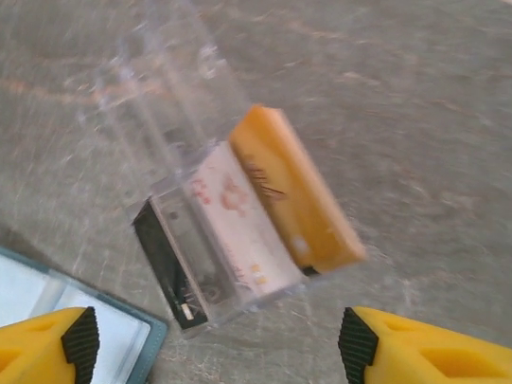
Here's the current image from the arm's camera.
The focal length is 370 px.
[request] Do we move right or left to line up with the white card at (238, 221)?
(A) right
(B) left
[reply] (A)
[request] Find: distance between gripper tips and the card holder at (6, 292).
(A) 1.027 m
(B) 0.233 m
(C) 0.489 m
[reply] (B)
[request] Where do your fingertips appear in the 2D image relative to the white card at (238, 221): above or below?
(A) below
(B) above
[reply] (A)
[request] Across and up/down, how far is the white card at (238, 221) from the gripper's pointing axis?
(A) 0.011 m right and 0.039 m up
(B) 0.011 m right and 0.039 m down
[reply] (B)
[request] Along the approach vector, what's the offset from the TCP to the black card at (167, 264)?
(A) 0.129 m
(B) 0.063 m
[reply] (A)
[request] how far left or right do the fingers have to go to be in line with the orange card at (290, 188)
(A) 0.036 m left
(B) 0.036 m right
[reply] (B)
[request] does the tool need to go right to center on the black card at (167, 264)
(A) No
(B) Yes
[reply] (A)
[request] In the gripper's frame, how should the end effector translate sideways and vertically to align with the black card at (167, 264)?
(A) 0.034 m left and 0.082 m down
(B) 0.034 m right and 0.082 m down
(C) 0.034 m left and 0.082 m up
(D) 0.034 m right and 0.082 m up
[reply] (A)
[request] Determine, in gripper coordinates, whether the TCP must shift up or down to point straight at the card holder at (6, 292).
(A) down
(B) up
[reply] (A)
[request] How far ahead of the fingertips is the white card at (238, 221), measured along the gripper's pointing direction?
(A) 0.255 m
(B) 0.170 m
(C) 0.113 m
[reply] (C)
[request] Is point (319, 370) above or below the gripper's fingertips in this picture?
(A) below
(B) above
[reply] (A)
